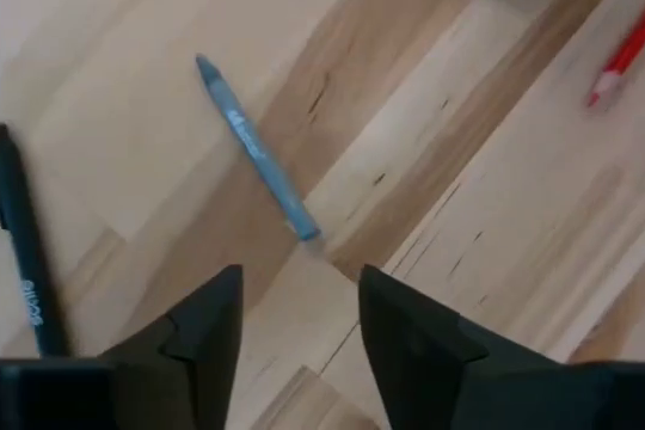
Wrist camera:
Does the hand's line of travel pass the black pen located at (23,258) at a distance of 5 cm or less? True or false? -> false
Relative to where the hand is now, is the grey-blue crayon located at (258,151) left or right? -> left
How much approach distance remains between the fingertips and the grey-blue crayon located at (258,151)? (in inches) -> 2.5
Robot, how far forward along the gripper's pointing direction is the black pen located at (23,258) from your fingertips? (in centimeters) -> 4.4
